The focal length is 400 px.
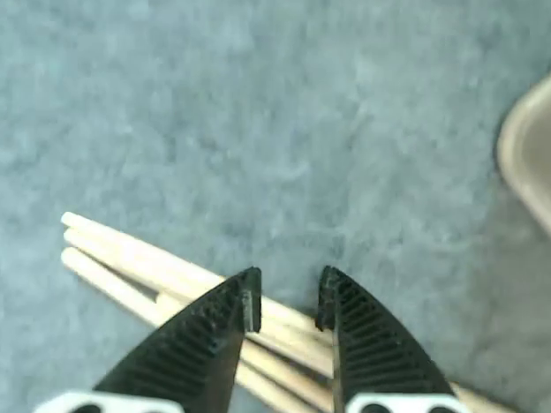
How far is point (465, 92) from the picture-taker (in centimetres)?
11.2

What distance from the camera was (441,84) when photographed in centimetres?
11.2

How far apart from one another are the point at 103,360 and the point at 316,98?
4.30 inches

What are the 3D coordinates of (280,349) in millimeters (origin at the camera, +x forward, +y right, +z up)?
(130, 2, -46)

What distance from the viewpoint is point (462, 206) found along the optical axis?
4.71 inches

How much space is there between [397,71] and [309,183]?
0.132 ft

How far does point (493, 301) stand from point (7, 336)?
0.158 metres

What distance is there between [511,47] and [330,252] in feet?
0.255

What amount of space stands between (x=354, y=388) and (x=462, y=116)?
0.081 metres

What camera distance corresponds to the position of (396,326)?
97mm

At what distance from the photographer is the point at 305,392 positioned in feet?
0.432

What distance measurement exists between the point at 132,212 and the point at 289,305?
2.24 inches

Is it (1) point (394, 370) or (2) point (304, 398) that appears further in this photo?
(2) point (304, 398)

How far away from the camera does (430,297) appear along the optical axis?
0.415ft

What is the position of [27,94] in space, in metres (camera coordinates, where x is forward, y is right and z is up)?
(0.116, -0.071, 0.032)

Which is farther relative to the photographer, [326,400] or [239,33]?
[326,400]

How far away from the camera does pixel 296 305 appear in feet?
0.421

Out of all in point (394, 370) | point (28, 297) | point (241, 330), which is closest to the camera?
point (394, 370)

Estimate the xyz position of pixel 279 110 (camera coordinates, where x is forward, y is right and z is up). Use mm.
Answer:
(115, 1, 28)

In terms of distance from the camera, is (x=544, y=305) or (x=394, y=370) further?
(x=544, y=305)

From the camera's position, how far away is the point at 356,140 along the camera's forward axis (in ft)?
0.381

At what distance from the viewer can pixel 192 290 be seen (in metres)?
0.124

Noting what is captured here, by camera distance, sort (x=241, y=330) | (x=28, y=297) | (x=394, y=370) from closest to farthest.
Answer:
(x=394, y=370) < (x=241, y=330) < (x=28, y=297)
